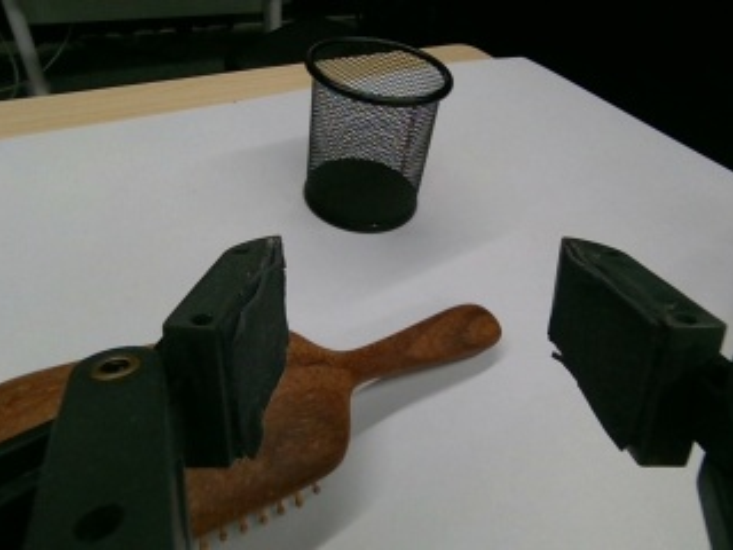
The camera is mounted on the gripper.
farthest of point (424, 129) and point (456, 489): point (424, 129)
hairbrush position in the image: (408, 344)
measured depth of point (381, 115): 28.1 cm
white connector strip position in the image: not in view
